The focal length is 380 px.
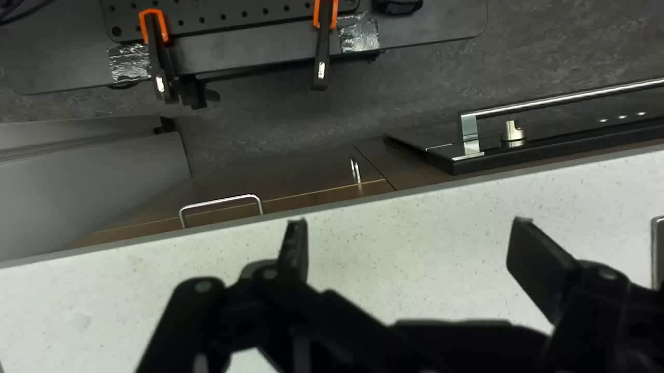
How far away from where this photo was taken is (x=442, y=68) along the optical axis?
1116 millimetres

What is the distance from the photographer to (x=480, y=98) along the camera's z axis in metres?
1.138

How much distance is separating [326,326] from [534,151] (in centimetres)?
49.1

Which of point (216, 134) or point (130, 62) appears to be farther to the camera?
point (216, 134)

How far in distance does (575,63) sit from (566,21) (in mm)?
126

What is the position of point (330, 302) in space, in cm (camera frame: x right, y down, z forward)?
(-0.1, 2.9, 9.5)

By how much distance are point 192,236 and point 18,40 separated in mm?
316

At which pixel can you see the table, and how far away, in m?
(394, 269), 0.392 m

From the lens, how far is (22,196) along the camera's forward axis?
55.9cm

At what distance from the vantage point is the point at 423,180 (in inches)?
19.81

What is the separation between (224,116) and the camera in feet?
3.684

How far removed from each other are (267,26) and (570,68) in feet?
3.449

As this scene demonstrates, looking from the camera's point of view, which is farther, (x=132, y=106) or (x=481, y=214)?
(x=132, y=106)

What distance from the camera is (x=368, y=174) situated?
1.975 ft

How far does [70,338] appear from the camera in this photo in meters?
0.390

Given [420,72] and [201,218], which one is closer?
[201,218]

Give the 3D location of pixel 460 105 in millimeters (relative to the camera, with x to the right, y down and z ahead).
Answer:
(379, -246, 1140)

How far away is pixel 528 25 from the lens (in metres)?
1.104
